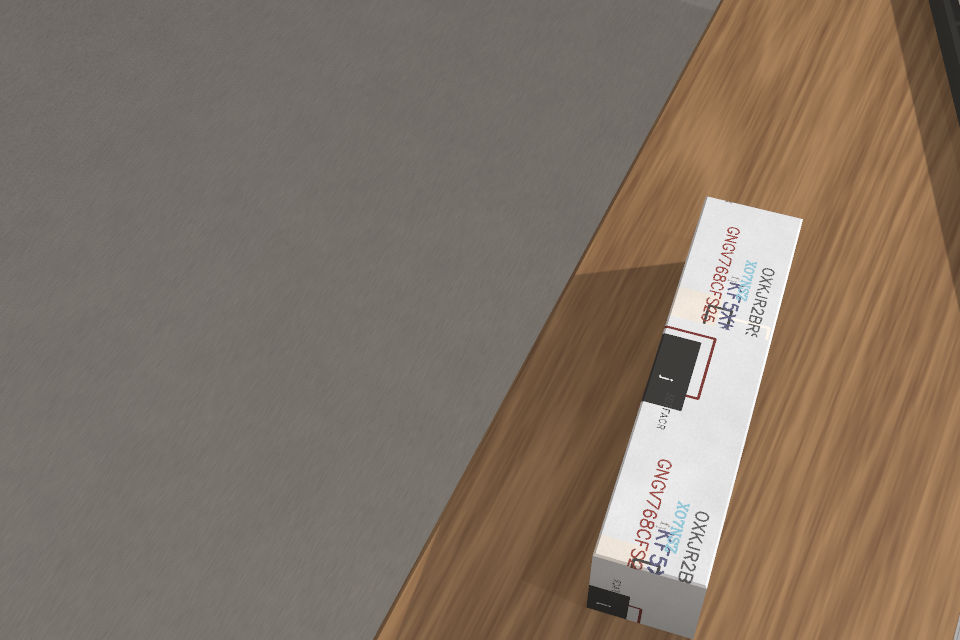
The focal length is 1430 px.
Tell me the distance from the viewpoint to point (786, 223). Report lengths in inches. Roughly is fine.
That's 23 in.
closer to camera: point (642, 450) or point (567, 128)?
Point (642, 450), by the look of it.
Say which is more distant from the camera: the box at (693, 420) or point (71, 530).
Point (71, 530) lies farther out.
Tell me how far into the scene point (645, 253) sits, measured from the camera. Report lengths in inches. Roughly is fine.
25 in.
Need depth of point (267, 403) from the camera. Report lengths in inches. Roughly is fine.
Somewhere near 67 in.
Give the 3D distance separating the box at (693, 420) and point (786, 223). Report lengths in inches. Roughly is fine.
Around 4 in, point to point.
